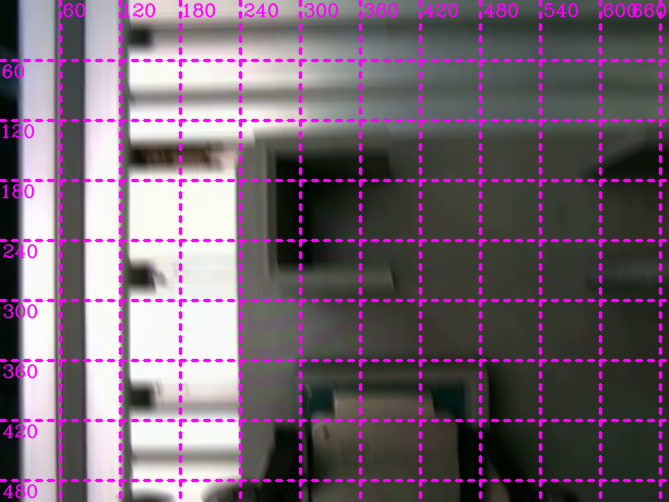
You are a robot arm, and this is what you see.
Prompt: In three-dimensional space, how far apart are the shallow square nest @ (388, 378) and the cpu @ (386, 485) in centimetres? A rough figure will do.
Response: 3 cm.

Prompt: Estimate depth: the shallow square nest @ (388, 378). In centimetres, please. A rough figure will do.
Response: 16 cm.

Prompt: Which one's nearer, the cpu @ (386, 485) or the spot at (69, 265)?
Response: The cpu @ (386, 485).

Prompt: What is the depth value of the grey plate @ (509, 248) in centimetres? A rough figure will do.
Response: 16 cm.

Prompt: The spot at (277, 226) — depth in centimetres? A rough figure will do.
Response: 13 cm.

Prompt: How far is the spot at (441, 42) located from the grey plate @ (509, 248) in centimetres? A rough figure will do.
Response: 7 cm.

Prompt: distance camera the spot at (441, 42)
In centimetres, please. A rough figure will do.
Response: 18 cm.

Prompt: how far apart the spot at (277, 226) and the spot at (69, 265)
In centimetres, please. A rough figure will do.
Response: 9 cm.

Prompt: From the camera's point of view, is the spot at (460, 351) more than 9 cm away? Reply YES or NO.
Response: YES.

